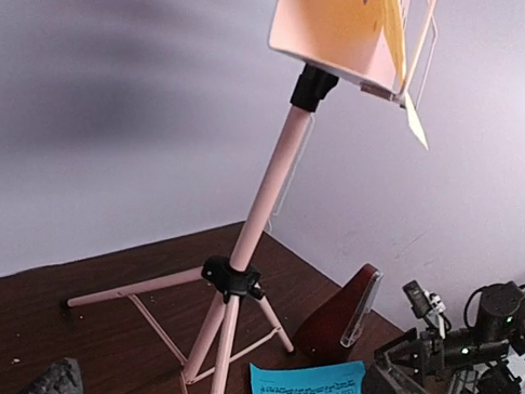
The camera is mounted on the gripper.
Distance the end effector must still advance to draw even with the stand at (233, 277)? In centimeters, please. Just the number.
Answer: 23.0
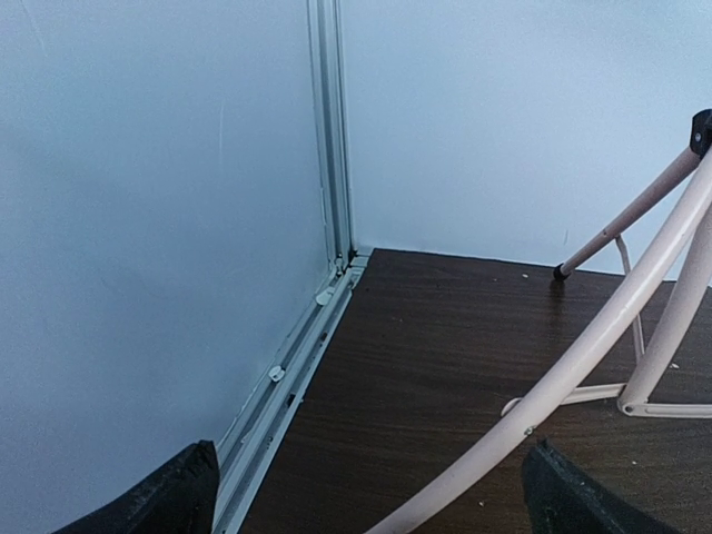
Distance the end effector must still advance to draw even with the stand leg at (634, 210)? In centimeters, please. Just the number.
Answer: 16.8
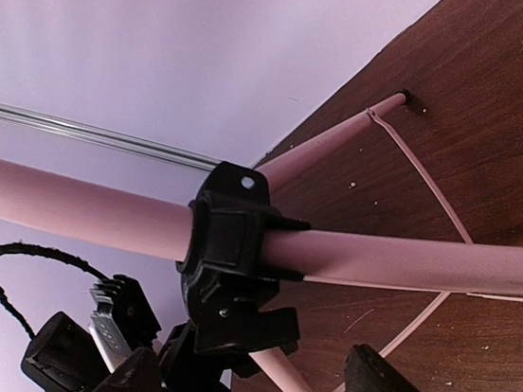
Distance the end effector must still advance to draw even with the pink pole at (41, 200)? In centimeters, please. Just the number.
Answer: 1.3
